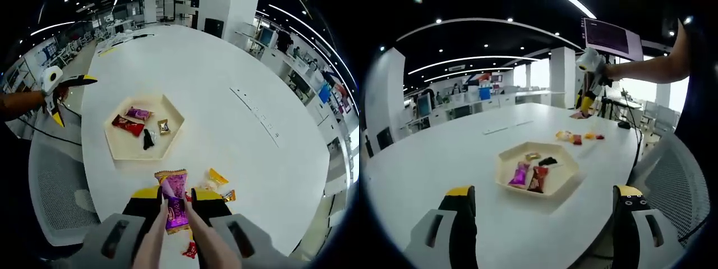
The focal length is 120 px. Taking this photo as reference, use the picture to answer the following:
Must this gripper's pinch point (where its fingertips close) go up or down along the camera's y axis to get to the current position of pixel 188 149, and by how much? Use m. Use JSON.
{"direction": "up", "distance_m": 0.022}

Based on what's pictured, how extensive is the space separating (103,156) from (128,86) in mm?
280

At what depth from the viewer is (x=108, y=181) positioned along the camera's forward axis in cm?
24.4

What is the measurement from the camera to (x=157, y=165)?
0.270 meters

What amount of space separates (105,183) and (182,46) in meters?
0.830

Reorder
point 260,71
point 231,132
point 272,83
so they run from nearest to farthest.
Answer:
point 231,132 < point 272,83 < point 260,71

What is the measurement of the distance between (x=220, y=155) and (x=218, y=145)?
0.093ft

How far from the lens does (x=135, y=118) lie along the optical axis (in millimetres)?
325

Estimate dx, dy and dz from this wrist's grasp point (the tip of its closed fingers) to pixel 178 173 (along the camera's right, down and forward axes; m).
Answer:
(-0.011, -0.012, 0.001)

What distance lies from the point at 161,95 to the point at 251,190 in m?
0.367

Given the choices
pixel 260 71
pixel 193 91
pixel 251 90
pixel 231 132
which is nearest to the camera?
pixel 231 132

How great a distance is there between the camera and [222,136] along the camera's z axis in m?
0.310

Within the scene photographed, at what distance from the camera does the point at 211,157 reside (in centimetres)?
28.2

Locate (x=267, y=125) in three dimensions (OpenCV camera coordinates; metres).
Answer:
(0.319, -0.038, 0.336)

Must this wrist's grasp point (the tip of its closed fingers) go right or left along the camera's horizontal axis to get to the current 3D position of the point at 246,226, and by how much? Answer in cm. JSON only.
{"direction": "right", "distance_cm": 2.6}

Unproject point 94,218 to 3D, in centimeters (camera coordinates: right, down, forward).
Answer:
(-22.2, 22.0, 19.6)

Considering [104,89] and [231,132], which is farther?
[104,89]

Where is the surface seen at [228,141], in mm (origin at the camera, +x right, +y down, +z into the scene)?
(138, 17, 303)

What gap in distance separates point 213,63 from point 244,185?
56.3cm

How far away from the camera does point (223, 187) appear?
0.246 metres

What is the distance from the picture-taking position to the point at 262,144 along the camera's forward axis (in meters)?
0.299

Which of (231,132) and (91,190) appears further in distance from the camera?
(231,132)

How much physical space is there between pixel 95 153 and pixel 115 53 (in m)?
0.769

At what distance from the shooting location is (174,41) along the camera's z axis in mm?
680

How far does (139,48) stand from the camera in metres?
0.625

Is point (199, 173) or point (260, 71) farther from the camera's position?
point (260, 71)

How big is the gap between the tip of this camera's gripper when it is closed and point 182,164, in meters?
0.145
